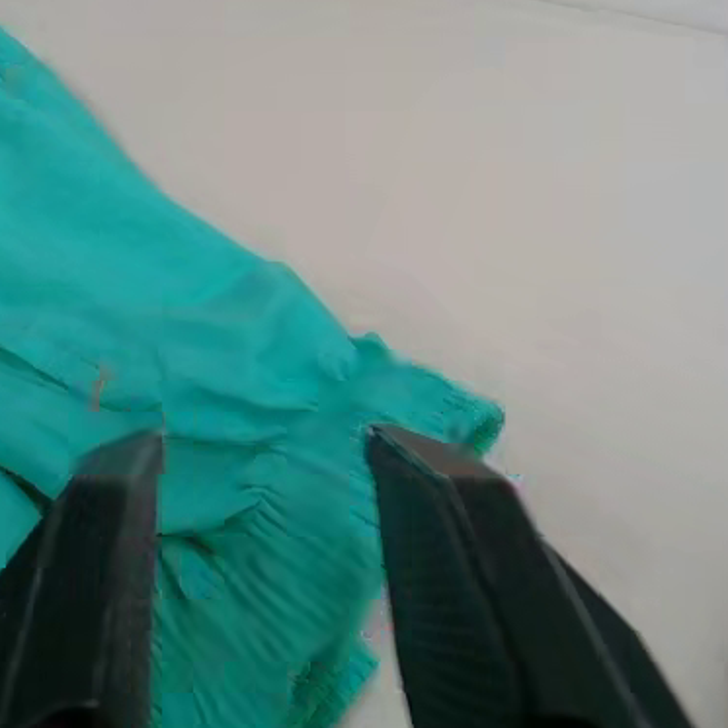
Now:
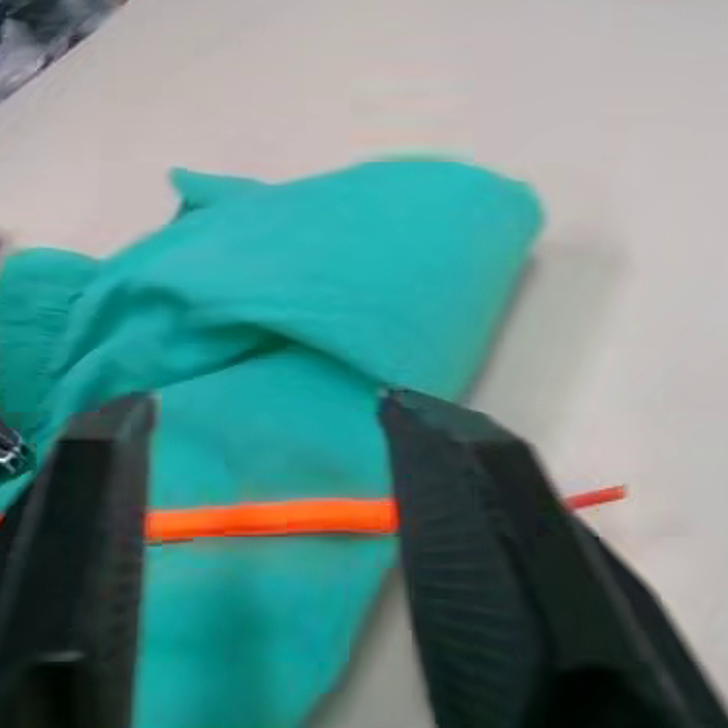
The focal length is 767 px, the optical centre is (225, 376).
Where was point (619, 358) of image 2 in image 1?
[247, 147]
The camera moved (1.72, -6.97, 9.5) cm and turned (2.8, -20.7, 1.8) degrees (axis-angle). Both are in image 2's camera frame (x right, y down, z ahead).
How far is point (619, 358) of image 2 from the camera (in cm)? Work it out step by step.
Match in image 1: (247, 147)
Lens distortion: small
Without the rotation = (247, 147) rotated by (-2.8, 20.7, -1.8) degrees = (530, 166)
Disparity in y = 166 - 358 = -192 px
Pixels from centre = 166 - 376 = -210 px
Depth = (focal length * move down - pixels from centre * move ahead) / disparity = (767 * (-6.97) - (-210) * 9.5) / (-192) = (-5345.99 - (-1995)) / (-192) = -3350.99 / (-192) = 17.5 cm
